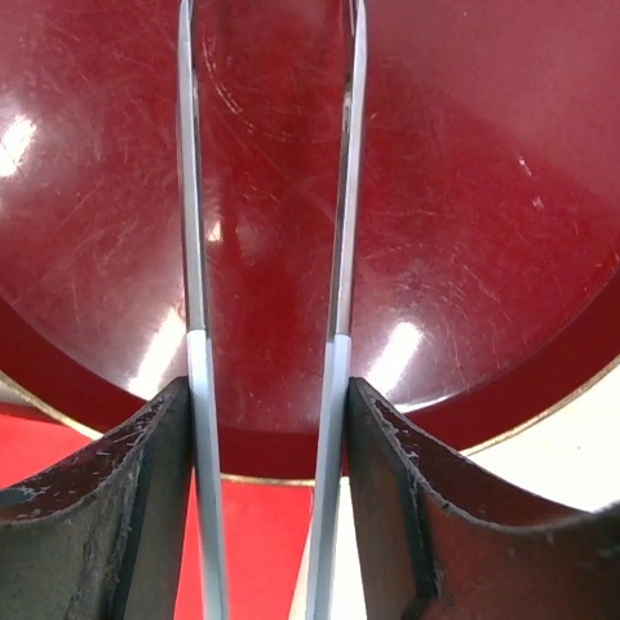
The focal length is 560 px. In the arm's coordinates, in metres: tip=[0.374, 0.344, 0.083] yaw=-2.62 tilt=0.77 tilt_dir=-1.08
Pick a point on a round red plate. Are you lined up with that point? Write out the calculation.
Round red plate: at (570, 116)
Going straight down, the gripper lands at: (270, 354)
Gap right in the image ≈ 0.106 m
Gap up in the image ≈ 0.086 m
Image right, in the arm's axes = (cos(yaw), sin(yaw)) = (cos(-2.62), sin(-2.62)) = (-0.867, -0.498)
Image up, in the arm's axes = (-sin(yaw), cos(yaw)) = (0.498, -0.867)
Move = gap right × image right + gap up × image up = 0.106 × (-0.867, -0.498) + 0.086 × (0.498, -0.867) = (-0.049, -0.127) m
Goal = tip + move = (0.374, 0.344) + (-0.049, -0.127) = (0.325, 0.217) m
Distance to move = √((-0.049)² + (-0.127)²) = 0.136 m
Lined up (within 0.02 m)? 0.136 ≥ 0.02, so no
